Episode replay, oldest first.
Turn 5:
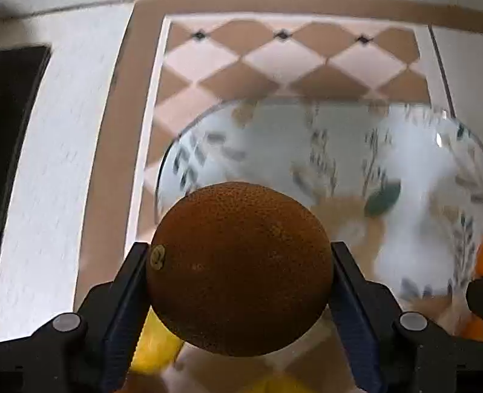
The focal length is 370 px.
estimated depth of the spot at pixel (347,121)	30 centimetres.
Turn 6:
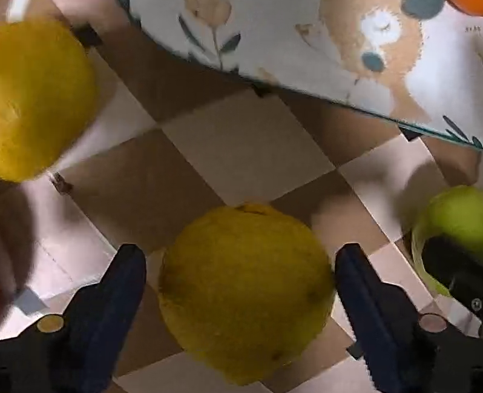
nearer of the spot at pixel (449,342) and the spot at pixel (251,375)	The spot at pixel (449,342).
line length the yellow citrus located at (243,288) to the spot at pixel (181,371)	8 centimetres.
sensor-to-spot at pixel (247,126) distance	16 centimetres.
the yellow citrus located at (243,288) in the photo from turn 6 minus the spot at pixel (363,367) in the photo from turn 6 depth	-8 centimetres.
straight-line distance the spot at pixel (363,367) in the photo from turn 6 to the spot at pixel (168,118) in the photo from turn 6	17 centimetres.
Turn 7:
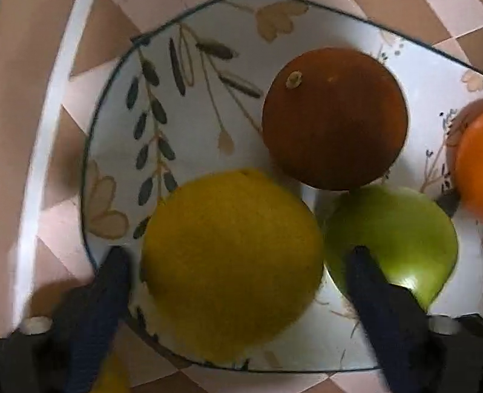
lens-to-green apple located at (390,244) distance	14 centimetres.
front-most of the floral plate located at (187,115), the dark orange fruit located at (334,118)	The dark orange fruit.
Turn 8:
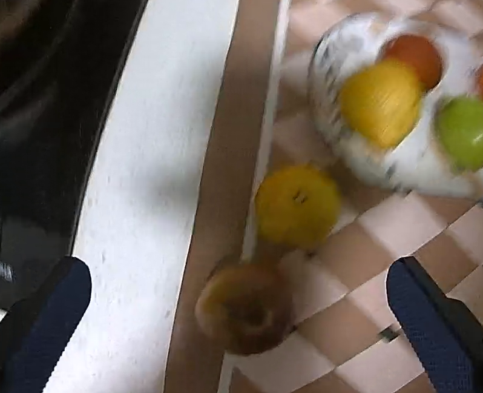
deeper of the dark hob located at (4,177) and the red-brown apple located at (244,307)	The dark hob.
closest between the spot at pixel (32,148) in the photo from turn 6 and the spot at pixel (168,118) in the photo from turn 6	The spot at pixel (32,148) in the photo from turn 6.
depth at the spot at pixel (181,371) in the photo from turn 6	16 centimetres.
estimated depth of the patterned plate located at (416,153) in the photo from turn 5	29 centimetres.
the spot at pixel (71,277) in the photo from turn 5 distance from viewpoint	29 centimetres.
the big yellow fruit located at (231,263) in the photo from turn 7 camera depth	10 centimetres.
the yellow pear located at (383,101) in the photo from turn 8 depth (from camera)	24 centimetres.
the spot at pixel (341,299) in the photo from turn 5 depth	10 centimetres.
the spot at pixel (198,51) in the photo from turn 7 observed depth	14 centimetres.
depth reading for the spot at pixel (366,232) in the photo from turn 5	28 centimetres.
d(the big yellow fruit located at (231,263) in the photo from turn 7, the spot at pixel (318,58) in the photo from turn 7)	7 centimetres.
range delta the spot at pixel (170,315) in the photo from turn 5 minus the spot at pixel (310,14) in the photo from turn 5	-25 centimetres.
